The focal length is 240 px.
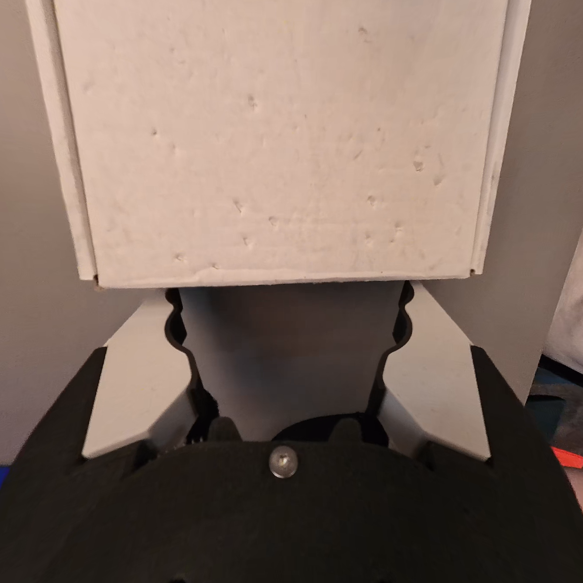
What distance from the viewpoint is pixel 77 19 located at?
7.2 centimetres

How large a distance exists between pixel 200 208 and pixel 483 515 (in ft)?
0.35

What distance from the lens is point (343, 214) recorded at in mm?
92

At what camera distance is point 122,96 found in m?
0.08

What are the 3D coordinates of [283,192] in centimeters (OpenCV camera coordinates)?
(-0.3, -3.6, 8.8)

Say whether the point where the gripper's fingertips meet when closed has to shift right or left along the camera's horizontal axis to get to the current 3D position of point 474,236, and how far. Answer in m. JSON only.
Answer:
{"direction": "right", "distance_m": 0.077}

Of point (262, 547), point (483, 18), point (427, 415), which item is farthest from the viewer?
point (483, 18)

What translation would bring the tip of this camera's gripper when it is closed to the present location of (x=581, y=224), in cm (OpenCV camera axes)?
(19.6, -3.1, 1.3)

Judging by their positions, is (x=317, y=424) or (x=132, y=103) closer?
(x=132, y=103)

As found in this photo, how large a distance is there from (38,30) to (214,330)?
0.14 meters

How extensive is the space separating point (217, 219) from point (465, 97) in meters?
0.10

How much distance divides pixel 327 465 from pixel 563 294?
312 millimetres

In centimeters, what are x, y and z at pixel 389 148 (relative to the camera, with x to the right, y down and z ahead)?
(3.6, -5.2, 8.9)

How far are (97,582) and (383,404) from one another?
0.07 metres

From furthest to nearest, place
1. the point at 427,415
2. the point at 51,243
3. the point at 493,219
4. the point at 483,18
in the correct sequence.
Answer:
the point at 493,219 > the point at 51,243 > the point at 483,18 > the point at 427,415

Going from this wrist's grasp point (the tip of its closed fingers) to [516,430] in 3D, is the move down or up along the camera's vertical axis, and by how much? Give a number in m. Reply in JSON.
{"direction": "down", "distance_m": 0.048}

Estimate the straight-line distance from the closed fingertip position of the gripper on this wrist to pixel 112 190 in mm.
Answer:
94

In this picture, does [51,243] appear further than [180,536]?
Yes

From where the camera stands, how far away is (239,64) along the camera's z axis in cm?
7.9

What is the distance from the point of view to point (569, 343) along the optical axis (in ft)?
0.82

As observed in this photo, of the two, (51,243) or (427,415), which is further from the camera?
(51,243)

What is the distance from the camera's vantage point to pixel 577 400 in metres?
1.19

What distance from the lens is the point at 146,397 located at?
0.219ft

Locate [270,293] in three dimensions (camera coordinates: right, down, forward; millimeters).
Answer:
(-13, 1, 155)

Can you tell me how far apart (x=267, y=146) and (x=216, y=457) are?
0.09 meters

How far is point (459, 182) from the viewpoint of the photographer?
9.5 cm

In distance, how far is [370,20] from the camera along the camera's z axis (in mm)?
80
